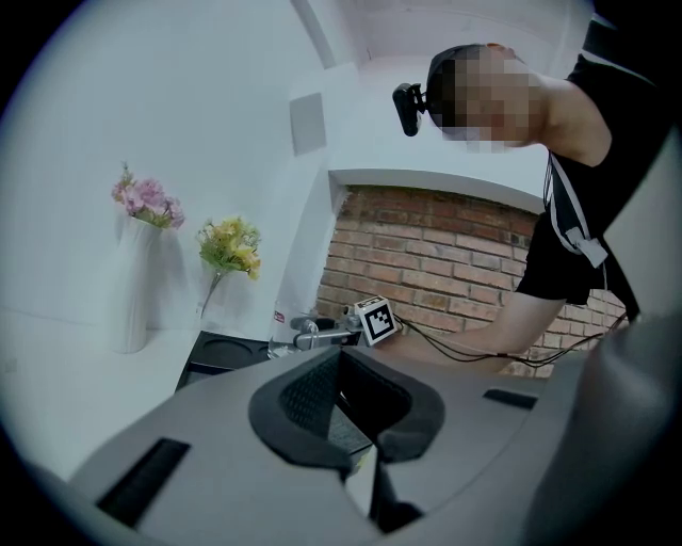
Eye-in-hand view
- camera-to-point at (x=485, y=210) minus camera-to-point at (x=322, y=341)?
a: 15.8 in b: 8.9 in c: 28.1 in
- b: 8.9 in
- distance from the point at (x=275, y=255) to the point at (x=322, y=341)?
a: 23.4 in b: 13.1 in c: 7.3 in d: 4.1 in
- b: 13.1 in
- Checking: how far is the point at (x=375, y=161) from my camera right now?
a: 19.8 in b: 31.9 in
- a: 19.8 in
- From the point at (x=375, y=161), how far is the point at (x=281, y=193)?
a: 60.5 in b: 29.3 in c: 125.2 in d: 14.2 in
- d: 14.2 in
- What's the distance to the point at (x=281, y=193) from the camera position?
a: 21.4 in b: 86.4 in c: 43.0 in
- a: 21.4 in
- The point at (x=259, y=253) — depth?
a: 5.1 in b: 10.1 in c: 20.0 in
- c: 20.0 in
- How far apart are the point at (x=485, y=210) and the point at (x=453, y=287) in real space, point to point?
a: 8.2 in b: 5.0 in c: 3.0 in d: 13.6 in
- d: 13.6 in
